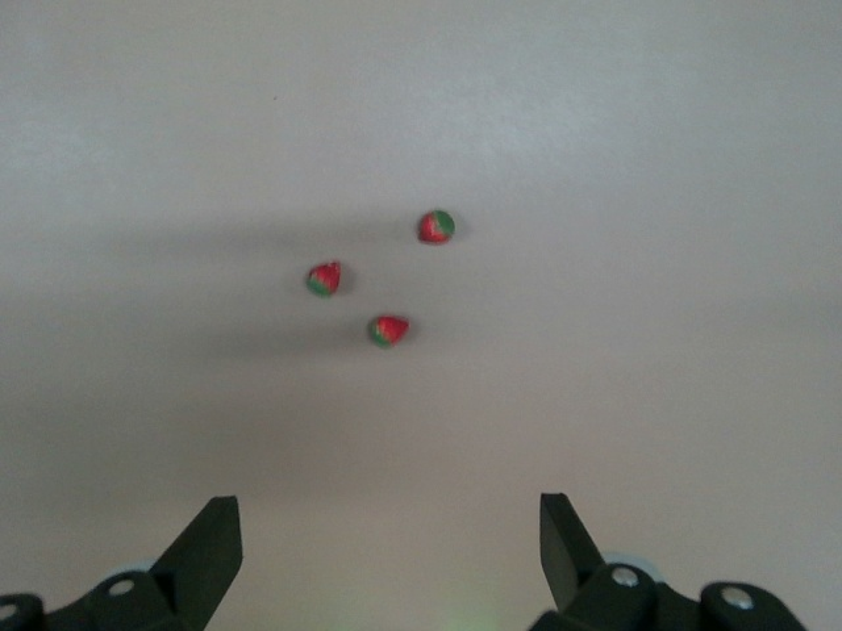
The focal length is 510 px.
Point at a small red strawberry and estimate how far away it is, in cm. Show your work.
Position in the image: (387, 329)
Edges: (370, 331), (405, 331)
Size in the image = 405 - 370 = 35 px
Real size ≈ 3.6 cm
Depth = focal length · real size / size in the image = 510 · 3.6 / 35 = 52.5 cm
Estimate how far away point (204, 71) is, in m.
0.465
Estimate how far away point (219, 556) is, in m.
0.134
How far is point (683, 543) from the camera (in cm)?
60.4
